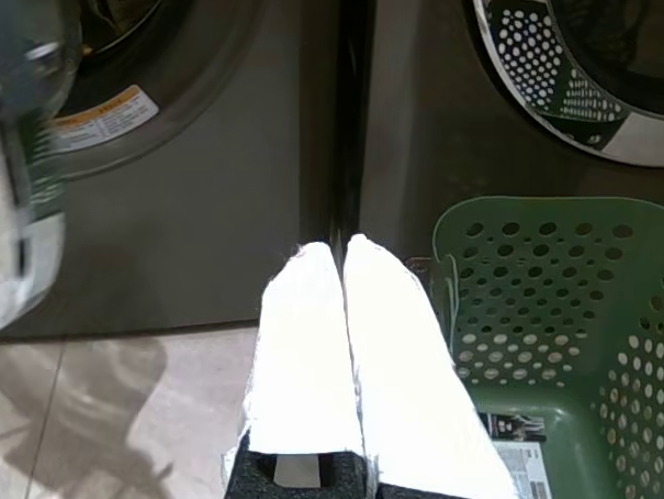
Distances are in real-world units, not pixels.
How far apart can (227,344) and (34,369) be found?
0.272m

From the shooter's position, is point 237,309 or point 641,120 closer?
point 641,120

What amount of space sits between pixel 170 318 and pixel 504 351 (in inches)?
17.68

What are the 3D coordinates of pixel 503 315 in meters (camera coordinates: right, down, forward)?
(0.199, 0.078, 0.838)

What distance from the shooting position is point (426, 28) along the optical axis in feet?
2.280

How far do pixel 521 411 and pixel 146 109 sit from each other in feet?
1.942

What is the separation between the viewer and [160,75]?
2.487 feet

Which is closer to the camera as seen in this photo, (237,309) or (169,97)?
(169,97)

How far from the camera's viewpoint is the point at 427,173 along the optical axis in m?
0.822

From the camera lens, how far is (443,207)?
0.855 m

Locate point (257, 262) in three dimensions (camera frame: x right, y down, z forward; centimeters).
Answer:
(-9.9, 1.7, 92.5)

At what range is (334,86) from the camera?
2.592 feet

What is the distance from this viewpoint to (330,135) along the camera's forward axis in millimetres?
828

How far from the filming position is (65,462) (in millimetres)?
846

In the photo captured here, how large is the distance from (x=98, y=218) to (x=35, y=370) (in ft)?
0.884

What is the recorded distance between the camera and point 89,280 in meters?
0.903

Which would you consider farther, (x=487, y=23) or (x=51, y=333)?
(x=51, y=333)

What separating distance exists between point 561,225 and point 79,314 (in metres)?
0.624

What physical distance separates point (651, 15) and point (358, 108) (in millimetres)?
298

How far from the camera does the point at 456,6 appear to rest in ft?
2.226

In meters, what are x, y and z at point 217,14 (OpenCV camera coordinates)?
(-0.115, -0.234, 0.714)
